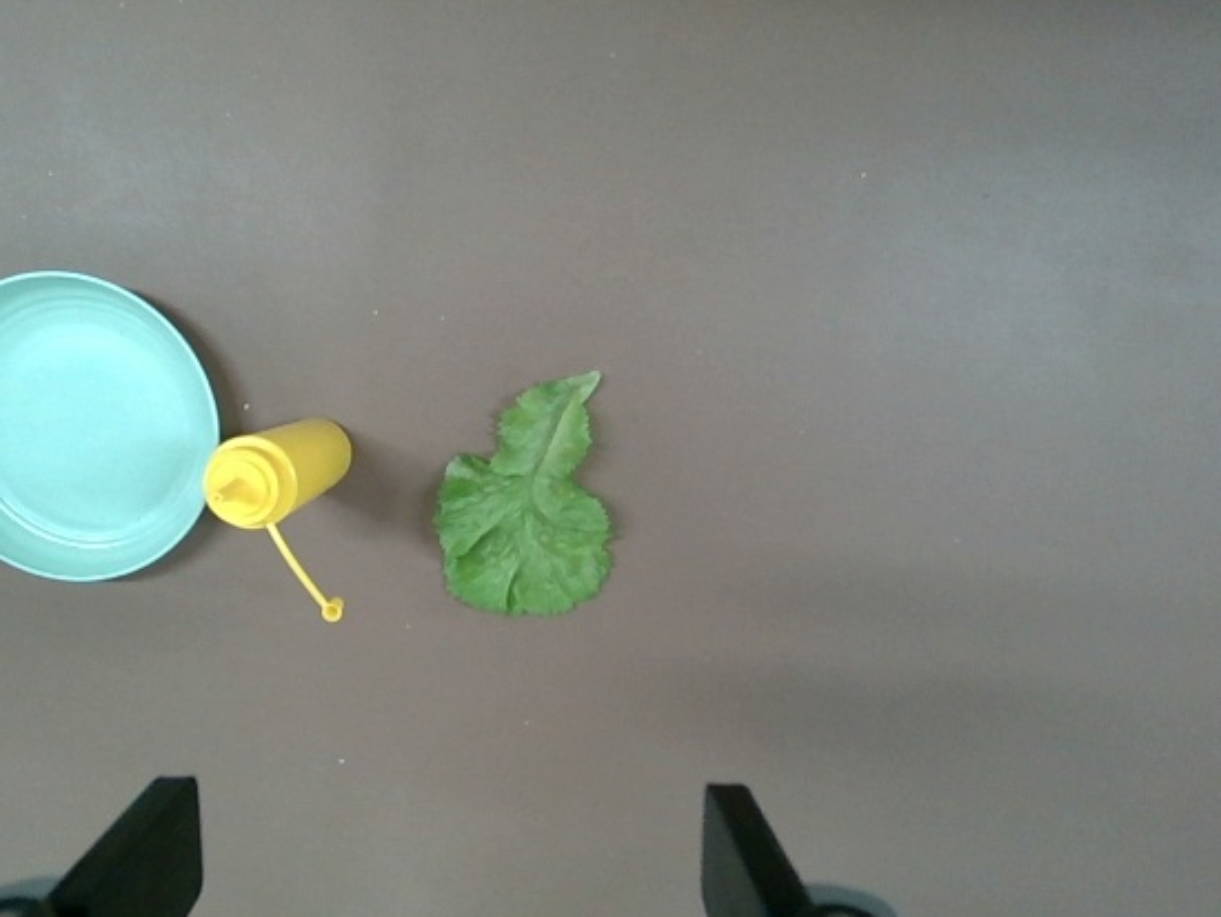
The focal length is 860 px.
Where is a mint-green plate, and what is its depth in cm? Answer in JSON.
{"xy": [65, 425], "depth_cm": 56.4}
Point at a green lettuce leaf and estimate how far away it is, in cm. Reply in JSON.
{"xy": [525, 522], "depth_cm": 56.4}
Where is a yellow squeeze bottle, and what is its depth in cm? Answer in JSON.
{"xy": [280, 471], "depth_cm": 42.4}
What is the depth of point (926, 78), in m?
0.52
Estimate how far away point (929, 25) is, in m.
0.51
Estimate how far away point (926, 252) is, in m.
0.54
